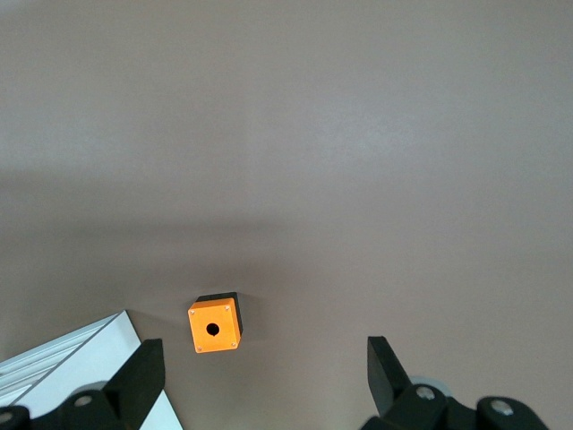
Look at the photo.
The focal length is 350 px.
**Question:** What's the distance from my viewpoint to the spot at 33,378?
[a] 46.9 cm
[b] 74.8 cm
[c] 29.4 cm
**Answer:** [a] 46.9 cm

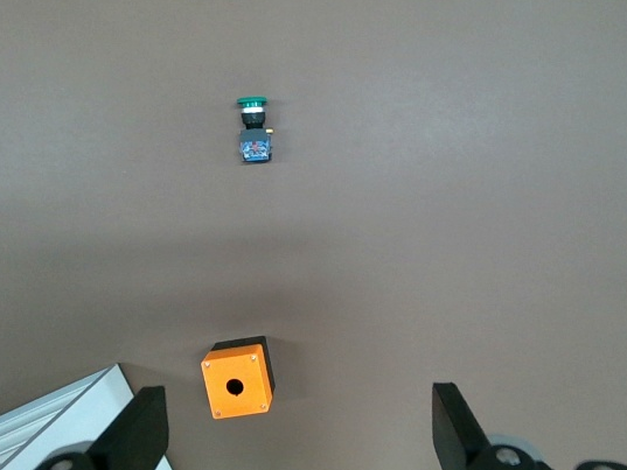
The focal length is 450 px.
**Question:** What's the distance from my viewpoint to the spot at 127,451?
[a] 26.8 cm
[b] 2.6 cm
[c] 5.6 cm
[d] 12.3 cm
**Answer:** [d] 12.3 cm

